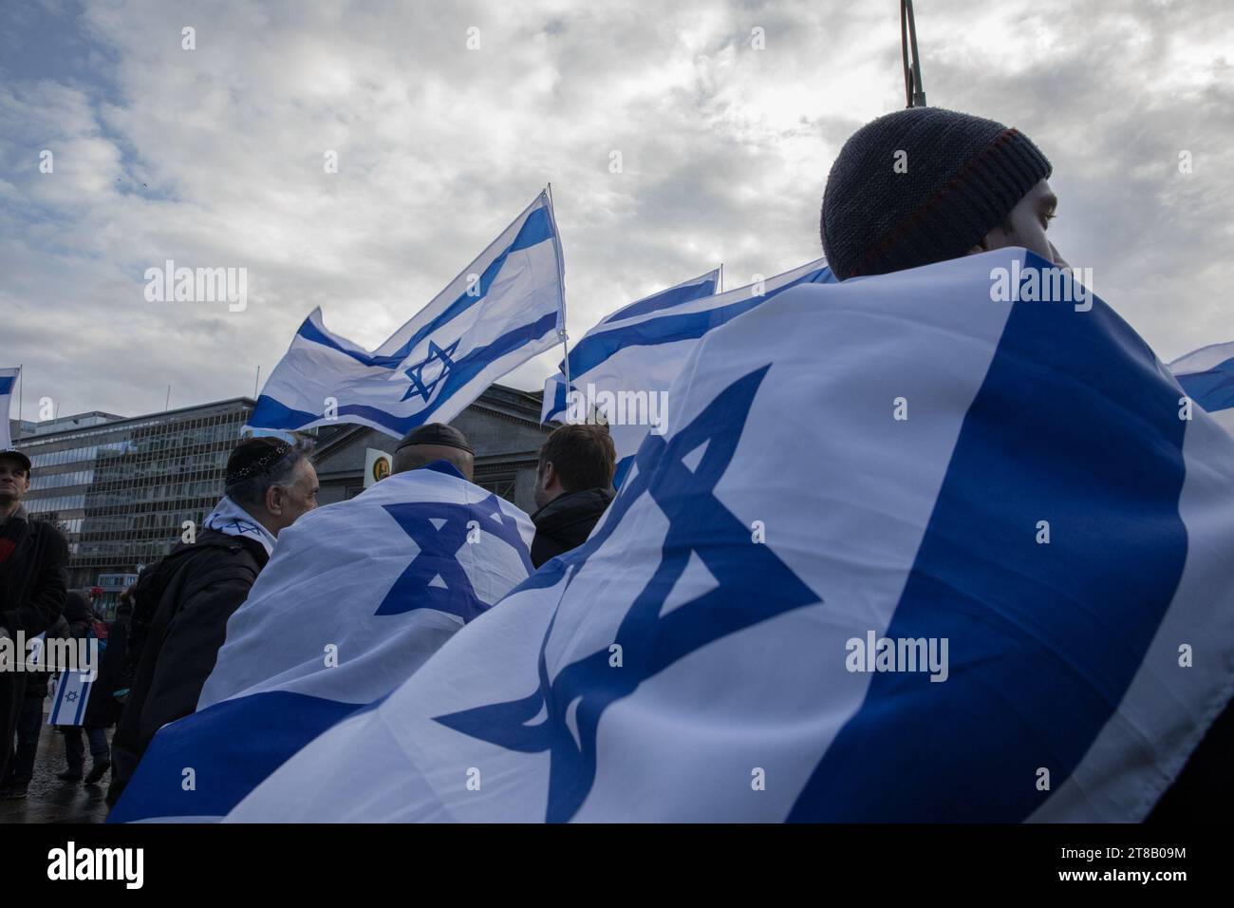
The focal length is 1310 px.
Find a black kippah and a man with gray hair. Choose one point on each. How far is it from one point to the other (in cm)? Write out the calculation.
Black kippah: pixel (436, 438), depth: about 300.4 cm
Man with gray hair: pixel (206, 591), depth: about 282.9 cm
Offset in the image plane: about 57.7 cm
Depth offset = 300.4 - 282.9 = 17.5 cm
Distance = sqrt(offset in the image plane^2 + depth offset^2) = sqrt(57.7^2 + 17.5^2) = 60.3 cm
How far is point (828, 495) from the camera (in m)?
1.317
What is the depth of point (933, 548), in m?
1.282
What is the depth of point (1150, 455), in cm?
133.3
